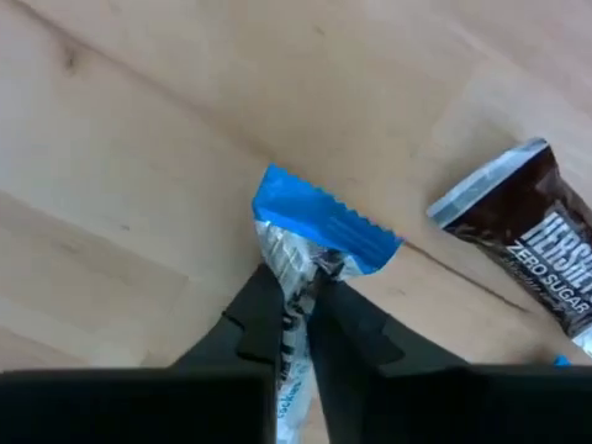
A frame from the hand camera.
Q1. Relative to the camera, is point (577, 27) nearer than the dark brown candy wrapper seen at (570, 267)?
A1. Yep

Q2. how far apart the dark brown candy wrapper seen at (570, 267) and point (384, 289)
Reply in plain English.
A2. Somewhere around 5.0 cm.

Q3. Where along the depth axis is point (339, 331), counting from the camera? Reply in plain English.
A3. Point (339, 331) sits about 7.7 cm away.

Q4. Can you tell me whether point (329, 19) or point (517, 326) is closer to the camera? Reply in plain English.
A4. Point (329, 19).

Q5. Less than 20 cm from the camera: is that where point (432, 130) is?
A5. Yep

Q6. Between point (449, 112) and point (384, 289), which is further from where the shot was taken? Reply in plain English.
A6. Point (384, 289) sits farther back.

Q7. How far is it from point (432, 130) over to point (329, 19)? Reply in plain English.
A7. Best guess: 3.7 cm.

